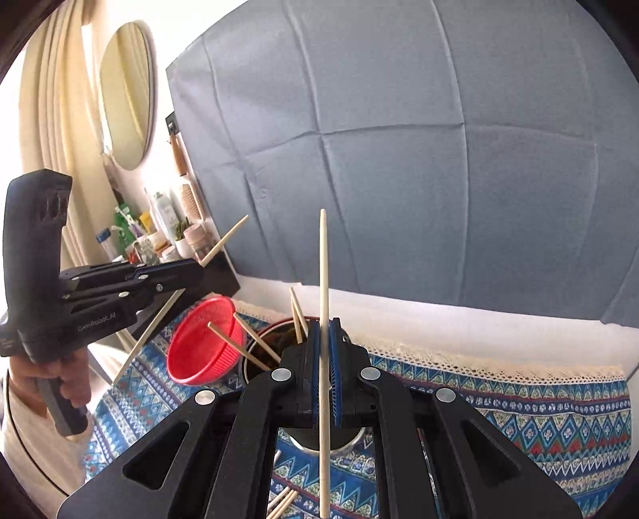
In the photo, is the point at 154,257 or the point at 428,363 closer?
the point at 428,363

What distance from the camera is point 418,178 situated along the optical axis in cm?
30.5

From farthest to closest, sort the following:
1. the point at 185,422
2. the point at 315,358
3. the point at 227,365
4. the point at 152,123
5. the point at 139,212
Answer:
the point at 139,212 → the point at 152,123 → the point at 227,365 → the point at 315,358 → the point at 185,422

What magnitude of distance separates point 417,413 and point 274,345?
20.5 centimetres

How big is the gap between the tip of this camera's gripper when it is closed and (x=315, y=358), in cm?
3.7

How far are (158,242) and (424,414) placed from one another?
885 millimetres

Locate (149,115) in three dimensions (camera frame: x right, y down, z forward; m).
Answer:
(-0.478, -0.424, 0.471)

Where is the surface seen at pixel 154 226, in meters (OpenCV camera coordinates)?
(-0.589, -0.142, 0.732)

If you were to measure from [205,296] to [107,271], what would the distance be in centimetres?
51.5

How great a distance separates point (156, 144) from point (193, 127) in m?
0.226

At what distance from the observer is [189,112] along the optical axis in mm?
429

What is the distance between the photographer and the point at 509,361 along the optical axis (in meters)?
0.278

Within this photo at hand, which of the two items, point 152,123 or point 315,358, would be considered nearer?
point 315,358

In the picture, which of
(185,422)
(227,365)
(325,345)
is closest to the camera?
(185,422)

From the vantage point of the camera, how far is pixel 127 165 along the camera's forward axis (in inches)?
26.92

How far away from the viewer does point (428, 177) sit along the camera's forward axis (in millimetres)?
297

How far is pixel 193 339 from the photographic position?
446 millimetres

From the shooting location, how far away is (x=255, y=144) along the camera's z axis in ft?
1.326

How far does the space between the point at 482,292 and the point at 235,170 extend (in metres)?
0.526

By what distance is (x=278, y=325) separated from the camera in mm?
250

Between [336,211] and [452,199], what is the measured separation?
0.627 feet

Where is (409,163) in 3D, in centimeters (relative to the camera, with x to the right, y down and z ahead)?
(12.5, -14.0, 29.8)

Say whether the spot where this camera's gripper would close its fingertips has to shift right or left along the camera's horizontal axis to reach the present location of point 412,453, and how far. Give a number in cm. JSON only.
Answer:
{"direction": "right", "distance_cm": 2.2}

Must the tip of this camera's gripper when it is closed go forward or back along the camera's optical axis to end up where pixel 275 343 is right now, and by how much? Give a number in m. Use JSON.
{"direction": "forward", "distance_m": 0.121}

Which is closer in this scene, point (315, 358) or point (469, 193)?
point (315, 358)

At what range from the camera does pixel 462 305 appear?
15.04 inches

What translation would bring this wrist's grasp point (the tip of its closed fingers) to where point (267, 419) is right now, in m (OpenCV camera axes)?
(-0.015, 0.007, -0.071)
